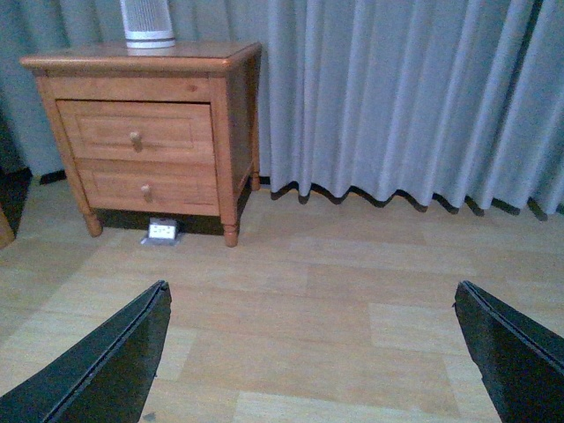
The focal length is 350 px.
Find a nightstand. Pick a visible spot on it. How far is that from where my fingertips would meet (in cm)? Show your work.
Where the fingertips would meet: at (309, 294), depth ≈ 10.0 cm
Nightstand: at (155, 127), depth ≈ 83.1 cm
Forward = object depth - fingertip depth = 83.1 - 10.0 = 73.1 cm
Right of the fingertips ≈ -30.9 cm
Down from the fingertips ≈ -23.2 cm
Total distance = sqrt(forward^2 + right^2 + down^2) = sqrt(73.1^2 + (-30.9)^2 + (-23.2)^2) = 82.7 cm
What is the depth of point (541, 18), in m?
0.820
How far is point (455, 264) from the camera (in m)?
0.969
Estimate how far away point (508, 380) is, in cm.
8.1
